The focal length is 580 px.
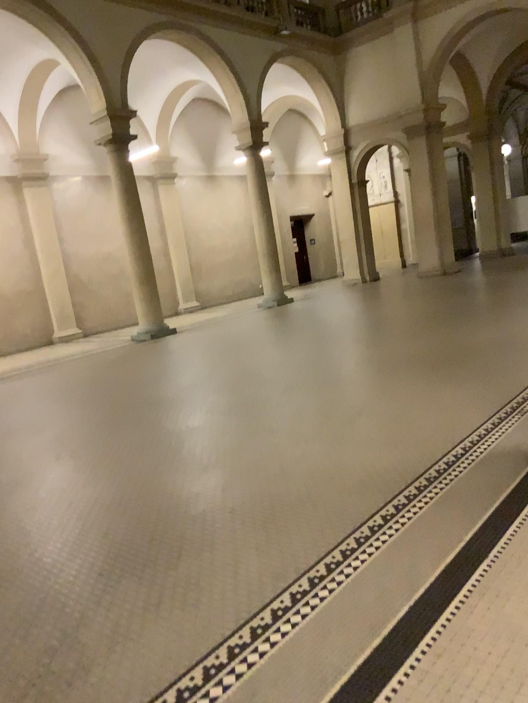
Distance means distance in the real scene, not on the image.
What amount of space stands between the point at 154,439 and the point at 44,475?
91 centimetres

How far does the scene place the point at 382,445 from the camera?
13.3 ft

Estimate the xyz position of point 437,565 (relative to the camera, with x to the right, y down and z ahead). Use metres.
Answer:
(0.74, 0.94, 2.47)

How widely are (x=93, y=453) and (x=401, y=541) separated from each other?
9.76 feet

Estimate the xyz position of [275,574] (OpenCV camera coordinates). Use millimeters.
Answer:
(55, 1029, 2613)

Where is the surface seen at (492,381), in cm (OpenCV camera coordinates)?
(193, 32, 491)

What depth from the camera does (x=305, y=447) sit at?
13.8ft

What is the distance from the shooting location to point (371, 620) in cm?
218

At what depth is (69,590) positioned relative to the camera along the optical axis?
2.78m

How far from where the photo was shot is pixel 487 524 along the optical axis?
8.89ft

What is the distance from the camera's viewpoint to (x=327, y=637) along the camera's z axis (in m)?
2.13

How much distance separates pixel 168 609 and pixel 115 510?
1271 mm

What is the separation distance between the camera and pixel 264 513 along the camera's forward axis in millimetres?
3252

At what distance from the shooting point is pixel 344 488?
341 centimetres

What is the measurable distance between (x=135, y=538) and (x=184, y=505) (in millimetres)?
413

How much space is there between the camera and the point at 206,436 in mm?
4832

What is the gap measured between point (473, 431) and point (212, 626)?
2339 mm

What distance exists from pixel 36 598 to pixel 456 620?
6.20 ft
